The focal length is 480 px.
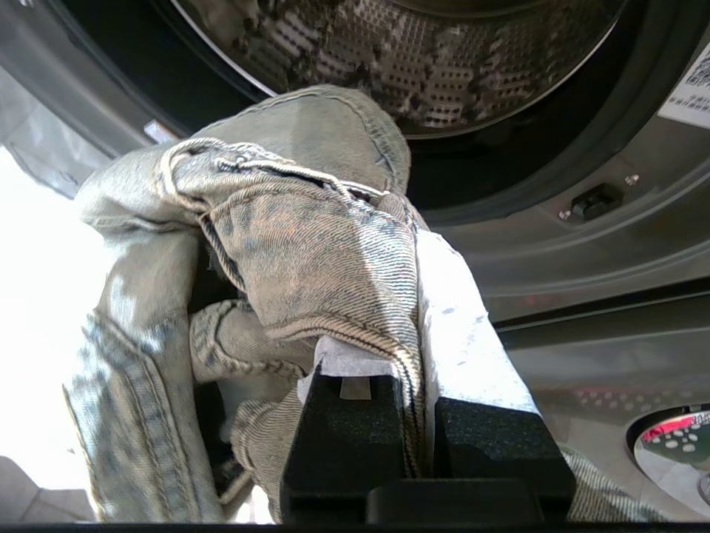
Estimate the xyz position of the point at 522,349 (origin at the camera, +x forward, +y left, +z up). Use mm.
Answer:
(567, -196, -96)

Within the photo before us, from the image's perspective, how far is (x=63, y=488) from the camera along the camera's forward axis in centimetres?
66.3

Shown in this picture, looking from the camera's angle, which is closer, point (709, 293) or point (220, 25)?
point (709, 293)

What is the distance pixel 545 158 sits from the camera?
35.7 cm

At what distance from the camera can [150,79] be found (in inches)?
16.99

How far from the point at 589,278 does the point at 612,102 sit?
0.165 metres

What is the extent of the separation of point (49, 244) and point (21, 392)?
0.713ft

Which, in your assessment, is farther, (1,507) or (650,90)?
(1,507)

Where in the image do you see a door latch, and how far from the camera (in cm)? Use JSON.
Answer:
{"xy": [592, 201], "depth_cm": 36.0}

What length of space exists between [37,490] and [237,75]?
609 millimetres

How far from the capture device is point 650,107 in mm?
286

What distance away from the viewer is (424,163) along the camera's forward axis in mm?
466

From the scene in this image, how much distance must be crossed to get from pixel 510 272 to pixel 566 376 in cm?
17.6

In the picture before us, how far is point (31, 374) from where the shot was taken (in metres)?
0.685

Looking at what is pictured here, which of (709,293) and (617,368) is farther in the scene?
(617,368)

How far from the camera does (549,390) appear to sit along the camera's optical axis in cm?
58.1

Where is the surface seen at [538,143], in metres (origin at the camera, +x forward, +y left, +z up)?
(0.370, -0.140, 0.095)

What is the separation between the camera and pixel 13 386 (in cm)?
67.6
